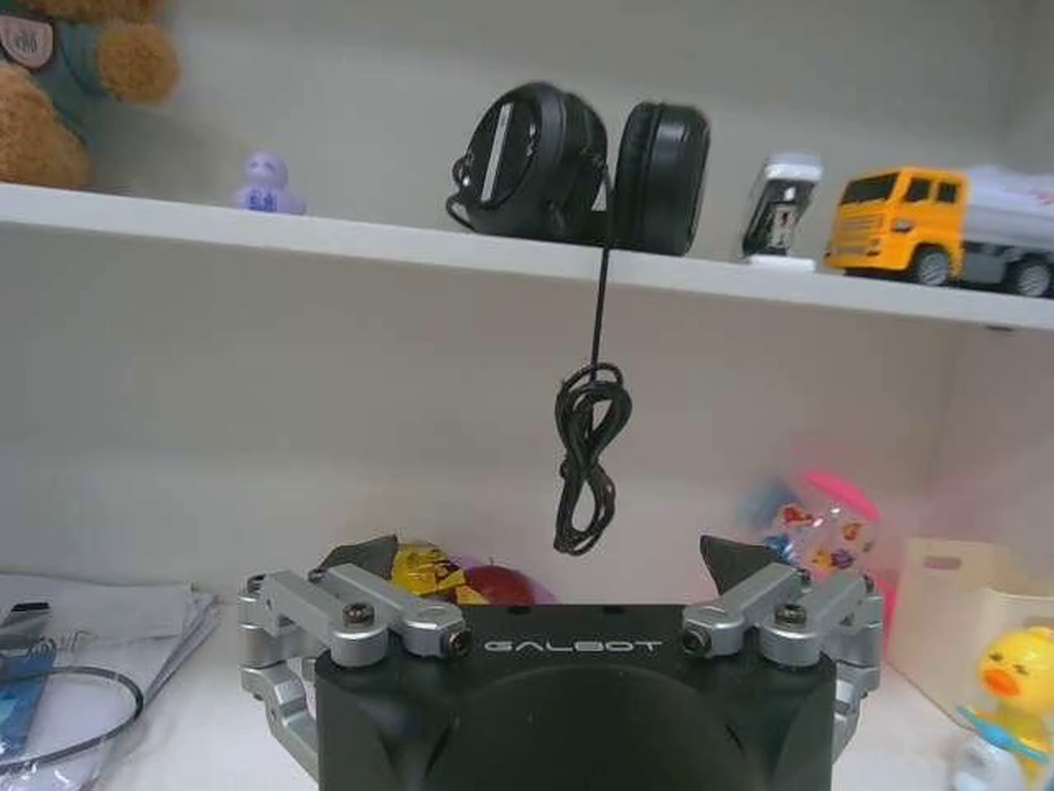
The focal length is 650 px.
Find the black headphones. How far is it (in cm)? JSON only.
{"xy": [577, 149], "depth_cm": 36.7}
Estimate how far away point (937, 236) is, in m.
0.457
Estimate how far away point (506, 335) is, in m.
0.601
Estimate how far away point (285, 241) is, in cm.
33.6
